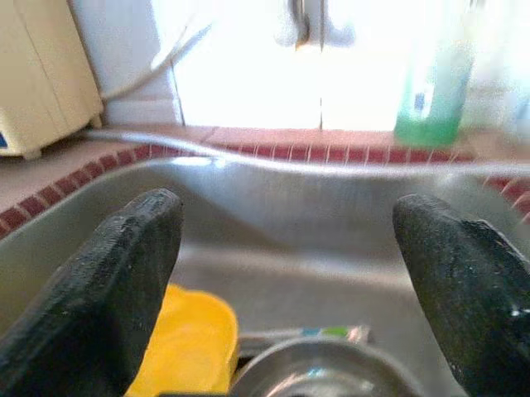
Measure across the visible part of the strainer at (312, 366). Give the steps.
Actual size: about 12.9 cm
Edges: (244, 366), (400, 366)
Size in pixels = 400 - 244 = 156 px
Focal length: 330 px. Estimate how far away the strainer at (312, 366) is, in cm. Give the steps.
Distance from the camera = focal length * actual size / size in pixels = 330 * 12.9 / 156 = 27.3 cm
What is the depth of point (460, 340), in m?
0.067
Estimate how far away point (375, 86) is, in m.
0.377
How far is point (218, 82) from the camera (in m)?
0.420
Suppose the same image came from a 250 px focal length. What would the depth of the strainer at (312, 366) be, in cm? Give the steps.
Distance from the camera = focal length * actual size / size in pixels = 250 * 12.9 / 156 = 20.7 cm
